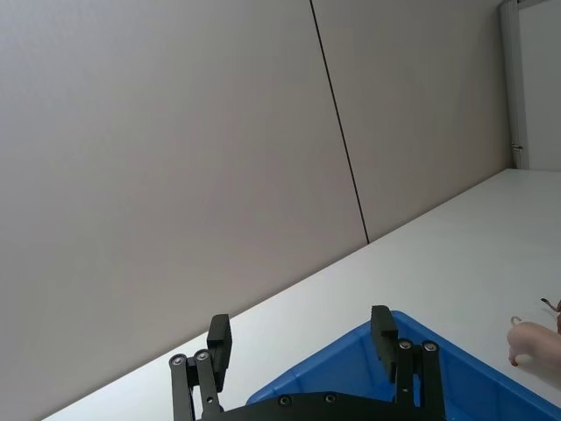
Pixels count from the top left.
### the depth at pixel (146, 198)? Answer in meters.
Somewhere near 0.453 meters.

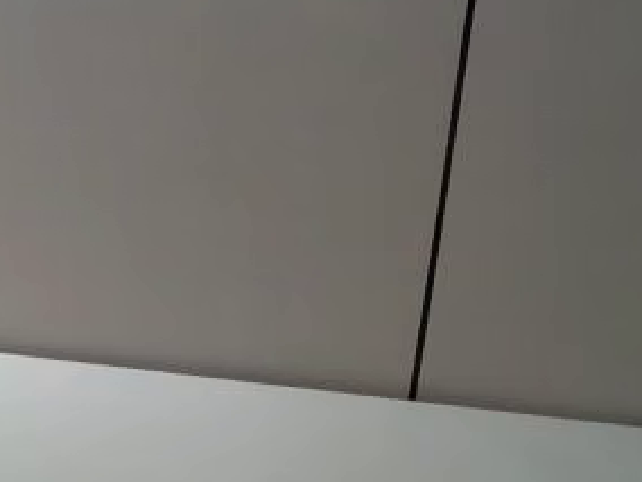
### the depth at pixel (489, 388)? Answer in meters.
Somewhere near 0.547 meters.

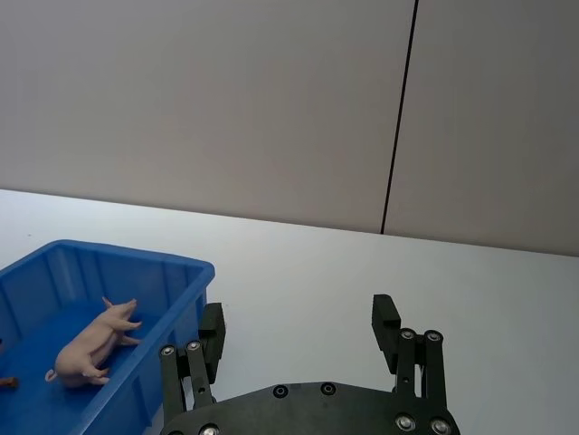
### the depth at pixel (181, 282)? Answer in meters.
Somewhere near 0.337 meters.

